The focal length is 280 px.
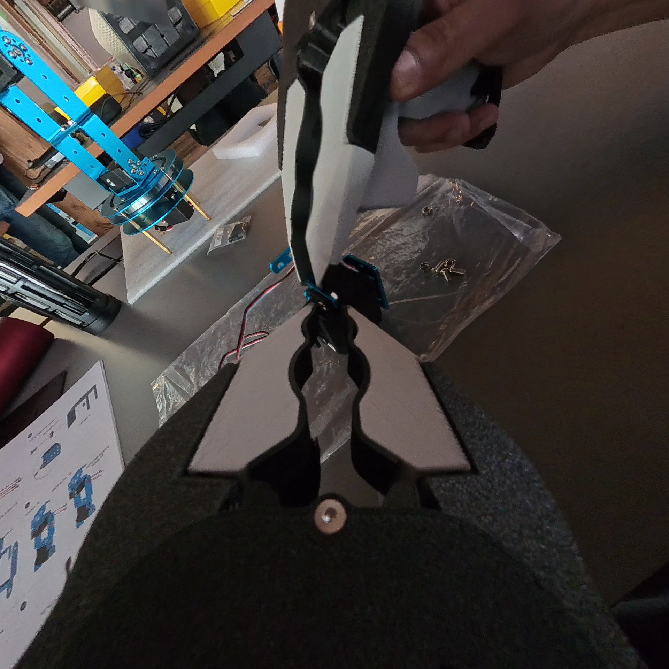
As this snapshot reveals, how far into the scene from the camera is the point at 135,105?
91.6 centimetres

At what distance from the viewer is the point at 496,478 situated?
62mm

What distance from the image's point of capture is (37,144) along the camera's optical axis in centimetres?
173.1

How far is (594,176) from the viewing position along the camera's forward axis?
179 mm

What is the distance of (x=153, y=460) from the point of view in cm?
6.5

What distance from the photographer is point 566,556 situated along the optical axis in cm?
5.0

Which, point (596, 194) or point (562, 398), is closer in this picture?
point (562, 398)

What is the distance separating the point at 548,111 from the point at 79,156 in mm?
469

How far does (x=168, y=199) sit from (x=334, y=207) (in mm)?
326

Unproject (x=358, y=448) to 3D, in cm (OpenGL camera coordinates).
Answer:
(0.6, -3.0, -7.4)

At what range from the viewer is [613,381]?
127 mm

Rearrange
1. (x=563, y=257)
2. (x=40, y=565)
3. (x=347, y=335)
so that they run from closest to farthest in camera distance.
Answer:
1. (x=347, y=335)
2. (x=563, y=257)
3. (x=40, y=565)

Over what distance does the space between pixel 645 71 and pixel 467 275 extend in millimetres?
203

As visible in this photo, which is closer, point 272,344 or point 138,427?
point 272,344

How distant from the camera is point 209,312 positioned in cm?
28.7

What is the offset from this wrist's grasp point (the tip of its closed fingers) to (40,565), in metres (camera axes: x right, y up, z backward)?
(-0.225, -0.192, -0.062)

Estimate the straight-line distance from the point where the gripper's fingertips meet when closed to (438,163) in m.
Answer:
0.188

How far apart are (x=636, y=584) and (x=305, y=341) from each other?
145mm

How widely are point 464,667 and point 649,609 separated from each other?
4.61 inches

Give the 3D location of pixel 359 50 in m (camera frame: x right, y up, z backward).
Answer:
(0.009, 0.102, -0.101)

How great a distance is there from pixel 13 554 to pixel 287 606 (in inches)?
13.79

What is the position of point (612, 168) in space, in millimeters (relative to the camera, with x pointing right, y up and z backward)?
(175, 105, -177)

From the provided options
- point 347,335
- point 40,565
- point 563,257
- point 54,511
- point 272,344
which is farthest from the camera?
point 54,511

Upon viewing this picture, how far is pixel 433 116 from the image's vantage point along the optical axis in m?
0.152

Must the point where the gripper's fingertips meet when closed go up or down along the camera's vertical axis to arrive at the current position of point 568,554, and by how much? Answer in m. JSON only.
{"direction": "down", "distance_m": 0.054}

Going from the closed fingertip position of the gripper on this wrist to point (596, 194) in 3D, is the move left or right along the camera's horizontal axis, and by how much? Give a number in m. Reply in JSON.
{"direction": "right", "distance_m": 0.161}
